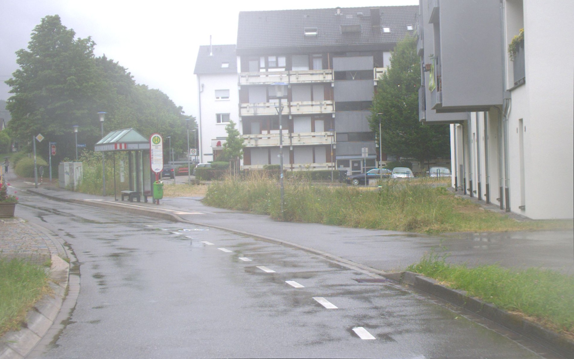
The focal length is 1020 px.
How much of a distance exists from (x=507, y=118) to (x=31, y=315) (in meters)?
23.8

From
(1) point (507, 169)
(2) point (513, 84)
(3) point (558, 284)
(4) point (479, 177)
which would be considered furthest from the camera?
(4) point (479, 177)

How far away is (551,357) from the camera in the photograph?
814 cm

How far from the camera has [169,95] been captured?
53.3 meters

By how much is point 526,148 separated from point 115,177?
29631 millimetres

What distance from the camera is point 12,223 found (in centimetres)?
3030

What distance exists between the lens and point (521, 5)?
96.5ft

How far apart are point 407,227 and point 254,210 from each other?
12.8m

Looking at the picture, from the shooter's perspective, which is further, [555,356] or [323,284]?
[323,284]

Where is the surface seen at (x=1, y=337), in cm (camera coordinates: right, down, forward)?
(-231, 130, 833)

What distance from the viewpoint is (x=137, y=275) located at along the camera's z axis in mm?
42240

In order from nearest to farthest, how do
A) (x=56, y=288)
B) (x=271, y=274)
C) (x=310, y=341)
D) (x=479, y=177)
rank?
1. (x=310, y=341)
2. (x=56, y=288)
3. (x=271, y=274)
4. (x=479, y=177)

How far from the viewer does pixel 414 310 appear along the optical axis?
10878 mm

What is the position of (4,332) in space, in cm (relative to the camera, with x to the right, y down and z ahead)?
(-236, 131, 862)

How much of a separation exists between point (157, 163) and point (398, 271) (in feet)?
96.4

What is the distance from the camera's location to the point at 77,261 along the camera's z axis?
1750 centimetres

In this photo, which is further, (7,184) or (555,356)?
(7,184)

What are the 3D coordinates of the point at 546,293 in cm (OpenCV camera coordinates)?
(243, 109, 953)

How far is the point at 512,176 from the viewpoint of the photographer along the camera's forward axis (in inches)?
1235

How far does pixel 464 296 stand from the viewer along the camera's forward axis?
1117 centimetres

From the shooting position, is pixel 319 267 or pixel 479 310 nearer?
pixel 479 310

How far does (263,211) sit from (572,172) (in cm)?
1160

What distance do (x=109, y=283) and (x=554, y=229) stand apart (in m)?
11.9
